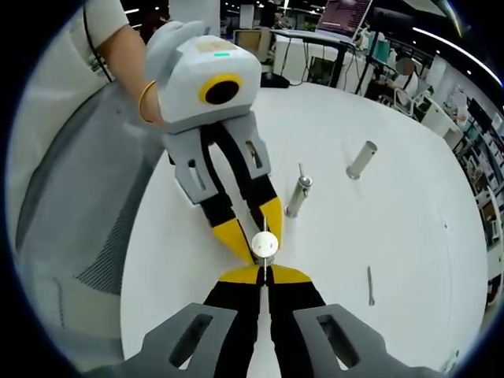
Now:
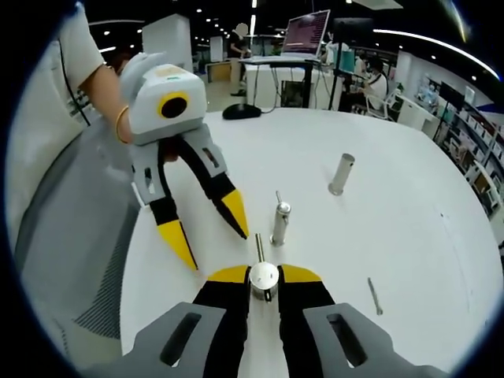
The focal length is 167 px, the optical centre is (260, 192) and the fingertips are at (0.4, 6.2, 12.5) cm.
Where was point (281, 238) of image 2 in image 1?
[296, 210]
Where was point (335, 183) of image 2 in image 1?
[354, 168]
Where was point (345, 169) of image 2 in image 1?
[366, 156]
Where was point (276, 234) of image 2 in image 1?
[292, 205]
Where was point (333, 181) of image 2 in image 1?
[352, 165]
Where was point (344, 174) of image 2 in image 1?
[364, 161]
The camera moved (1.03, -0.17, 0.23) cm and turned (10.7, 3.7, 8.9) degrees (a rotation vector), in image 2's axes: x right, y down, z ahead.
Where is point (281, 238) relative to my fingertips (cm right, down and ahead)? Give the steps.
Same point in image 1: (296, 210)
Lens distortion: small
With the camera's turn undone = (296, 210) rotated by (-10.7, -3.7, -8.9) degrees = (291, 237)
Parallax in x = 291 - 281 = 10 px
Pixels from centre = 291 - 260 = 31 px
Depth = (focal length · move right - pixels from centre · move ahead) / parallax = (167 · 1.03 - 31 · 0.23) / 10 = (172.01 - 7.13) / 10 = 164.88 / 10 = 16.5 cm
Right of the camera ≈ 2.2 cm
Down from the camera ≈ 4.7 cm
Offset = (right, down, depth) - fingertips = (2.2, 4.7, 16.5) - (0.4, 6.2, 12.5) = (1.8, -1.5, 4.0) cm
Would closing now pinch that exact spot? no
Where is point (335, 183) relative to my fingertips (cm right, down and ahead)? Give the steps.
Same point in image 1: (354, 168)
Lens distortion: too large to triangulate
Depth ≈ 23.0 cm
Right of the camera ≈ 11.2 cm
Down from the camera ≈ -1.3 cm
Offset = (right, down, depth) - fingertips = (11.2, -1.3, 23.0) - (0.4, 6.2, 12.5) = (10.8, -7.5, 10.5) cm
Would closing now pinch that exact spot? no
